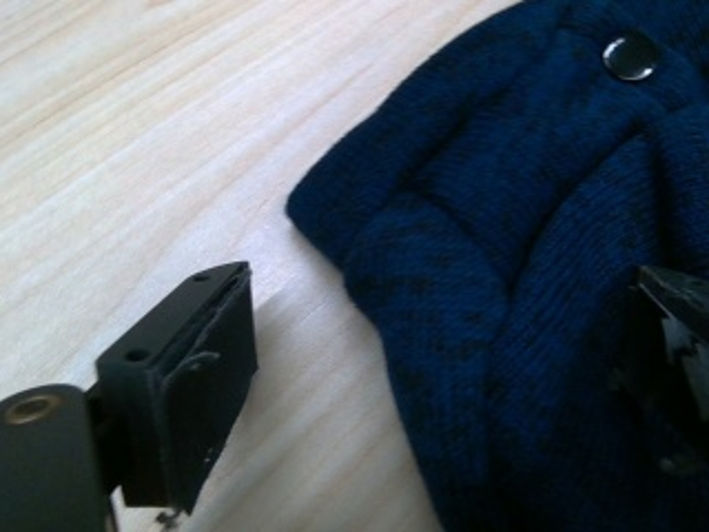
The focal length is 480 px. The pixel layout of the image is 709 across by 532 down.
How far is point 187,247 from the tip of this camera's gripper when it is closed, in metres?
0.06

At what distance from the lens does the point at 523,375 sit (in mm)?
85

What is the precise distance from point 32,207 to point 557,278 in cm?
12.1

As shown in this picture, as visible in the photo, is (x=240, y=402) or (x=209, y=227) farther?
(x=209, y=227)

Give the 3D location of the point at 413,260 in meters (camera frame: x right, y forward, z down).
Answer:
(0.011, 0.091, -0.001)

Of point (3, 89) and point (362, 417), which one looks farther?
point (3, 89)

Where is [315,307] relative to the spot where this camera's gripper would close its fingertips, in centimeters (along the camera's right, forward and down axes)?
(-2.8, 0.0, 0.2)

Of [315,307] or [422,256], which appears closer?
[422,256]

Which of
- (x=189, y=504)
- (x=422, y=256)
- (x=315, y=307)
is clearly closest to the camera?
(x=189, y=504)

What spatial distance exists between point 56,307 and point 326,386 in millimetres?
63

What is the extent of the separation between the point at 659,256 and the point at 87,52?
0.15m

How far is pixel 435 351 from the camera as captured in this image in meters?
0.09

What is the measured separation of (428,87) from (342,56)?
4.6 cm

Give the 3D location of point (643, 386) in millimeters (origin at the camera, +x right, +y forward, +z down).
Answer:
(52, 82, 22)

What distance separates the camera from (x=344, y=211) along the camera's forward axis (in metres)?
0.10

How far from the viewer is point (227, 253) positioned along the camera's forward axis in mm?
117

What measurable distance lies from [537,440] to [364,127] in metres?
0.07

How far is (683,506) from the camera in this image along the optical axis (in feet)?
0.26

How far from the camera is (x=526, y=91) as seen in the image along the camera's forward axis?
0.10 metres

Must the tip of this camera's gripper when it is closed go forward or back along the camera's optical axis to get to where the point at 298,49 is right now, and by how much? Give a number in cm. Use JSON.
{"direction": "forward", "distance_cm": 2.5}

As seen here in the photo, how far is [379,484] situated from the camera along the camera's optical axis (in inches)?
3.96

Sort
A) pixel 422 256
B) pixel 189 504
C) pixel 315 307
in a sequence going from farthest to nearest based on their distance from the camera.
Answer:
pixel 315 307 → pixel 422 256 → pixel 189 504

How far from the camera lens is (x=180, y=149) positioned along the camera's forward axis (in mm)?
126

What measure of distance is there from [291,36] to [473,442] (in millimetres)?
118

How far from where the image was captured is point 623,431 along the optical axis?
0.09 metres

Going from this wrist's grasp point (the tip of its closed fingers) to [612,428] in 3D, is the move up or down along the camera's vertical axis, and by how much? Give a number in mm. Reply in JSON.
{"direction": "down", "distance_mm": 23}

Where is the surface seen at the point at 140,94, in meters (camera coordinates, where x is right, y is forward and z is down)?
(-0.056, 0.132, -0.045)
